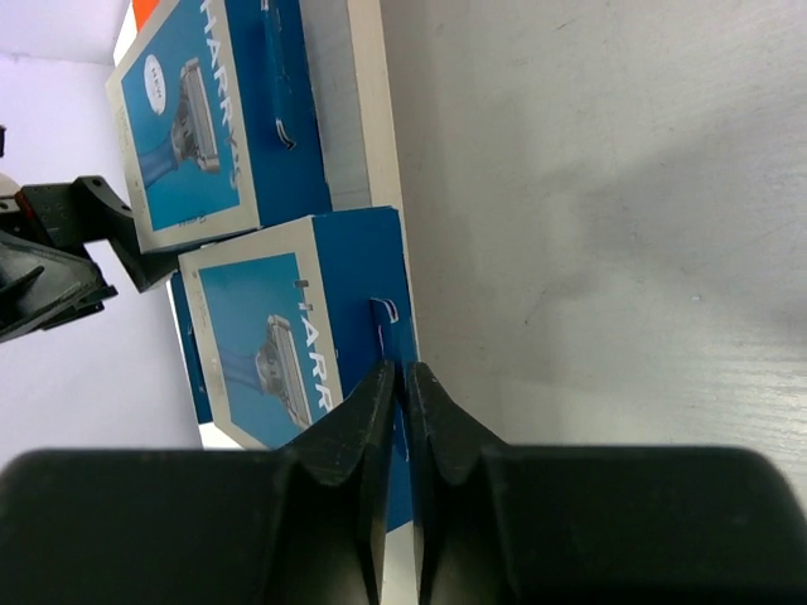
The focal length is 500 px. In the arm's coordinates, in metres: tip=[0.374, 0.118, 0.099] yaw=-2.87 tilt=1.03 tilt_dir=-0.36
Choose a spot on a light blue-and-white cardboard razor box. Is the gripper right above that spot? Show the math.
Light blue-and-white cardboard razor box: pixel (211, 97)
Where the gripper would land: (569, 304)
Offset right in the image ≈ -0.114 m
Offset up in the image ≈ 0.078 m
Image right, in the arm's axes = (cos(yaw), sin(yaw)) = (cos(-2.87), sin(-2.87)) = (-0.963, -0.268)
Image up, in the arm's axes = (-sin(yaw), cos(yaw)) = (0.268, -0.963)
Move = offset right * image right + offset up * image up = -0.114 * (-0.963, -0.268) + 0.078 * (0.268, -0.963) = (0.131, -0.045) m
Goal = tip + move = (0.374, 0.118) + (0.131, -0.045) = (0.505, 0.073) m
Length of the move = sqrt(0.131^2 + (-0.045)^2) = 0.139 m
Lined up (within 0.02 m)? 0.139 >= 0.02, so no
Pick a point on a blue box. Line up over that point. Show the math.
Blue box: pixel (284, 296)
Where the gripper would land: (569, 304)
Offset right in the image ≈ -0.053 m
Offset up in the image ≈ 0.007 m
Image right, in the arm's axes = (cos(yaw), sin(yaw)) = (cos(-2.87), sin(-2.87)) = (-0.963, -0.268)
Image up, in the arm's axes = (-sin(yaw), cos(yaw)) = (0.268, -0.963)
Move = offset right * image right + offset up * image up = -0.053 * (-0.963, -0.268) + 0.007 * (0.268, -0.963) = (0.053, 0.007) m
Goal = tip + move = (0.374, 0.118) + (0.053, 0.007) = (0.427, 0.125) m
Length of the move = sqrt(0.053^2 + 0.007^2) = 0.053 m
Lined up before the move (within 0.02 m)? 0.053 >= 0.02, so no
